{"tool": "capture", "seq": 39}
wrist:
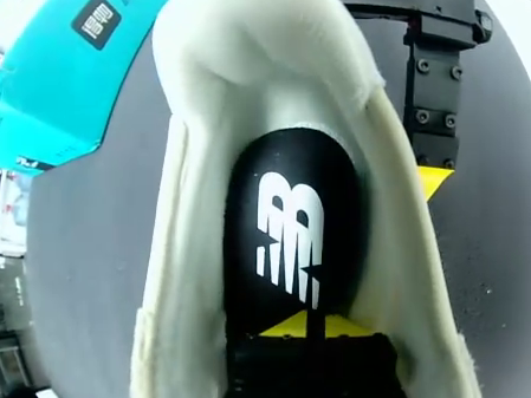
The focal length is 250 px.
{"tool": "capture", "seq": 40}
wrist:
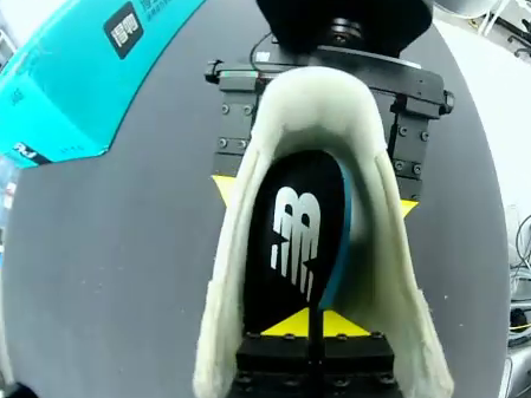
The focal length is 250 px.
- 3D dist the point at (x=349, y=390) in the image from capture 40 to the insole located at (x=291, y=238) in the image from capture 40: 75 millimeters
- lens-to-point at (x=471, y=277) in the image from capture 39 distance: 101 millimeters
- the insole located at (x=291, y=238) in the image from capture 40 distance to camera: 119 millimeters
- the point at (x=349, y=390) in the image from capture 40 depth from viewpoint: 56 millimeters
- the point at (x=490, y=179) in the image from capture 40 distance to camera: 168 millimeters
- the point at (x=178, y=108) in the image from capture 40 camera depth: 239 millimeters
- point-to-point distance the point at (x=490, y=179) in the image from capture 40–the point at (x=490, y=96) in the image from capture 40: 1771 millimeters
